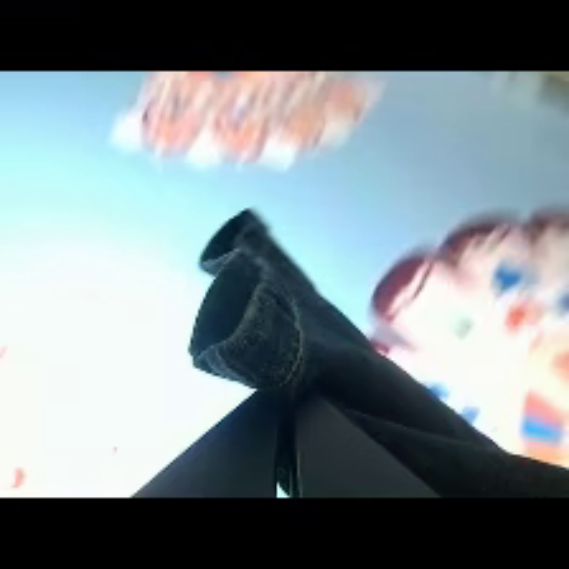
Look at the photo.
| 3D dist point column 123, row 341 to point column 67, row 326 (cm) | 4.6 |
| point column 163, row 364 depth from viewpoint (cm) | 49.2 |
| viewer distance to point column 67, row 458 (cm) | 45.0 |
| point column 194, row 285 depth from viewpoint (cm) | 52.1 |
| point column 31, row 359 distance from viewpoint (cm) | 47.4 |
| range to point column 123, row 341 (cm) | 49.3 |
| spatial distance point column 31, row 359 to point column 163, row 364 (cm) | 10.2 |
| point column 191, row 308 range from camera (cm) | 51.3 |
